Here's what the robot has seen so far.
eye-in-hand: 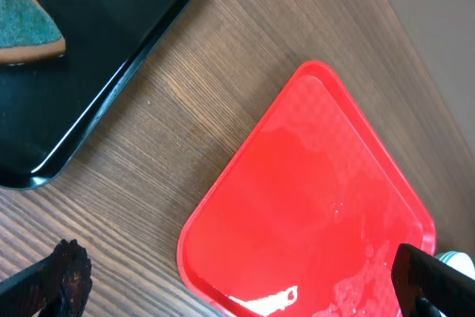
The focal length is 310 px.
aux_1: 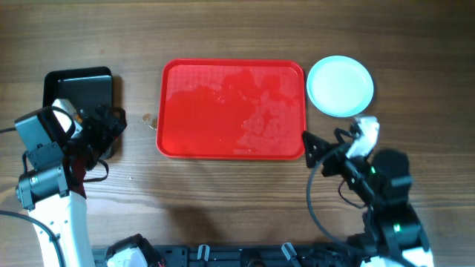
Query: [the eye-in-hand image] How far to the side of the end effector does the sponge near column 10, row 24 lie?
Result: Left by 146 mm
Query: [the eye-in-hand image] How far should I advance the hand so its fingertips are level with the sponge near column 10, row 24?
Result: About 137 mm
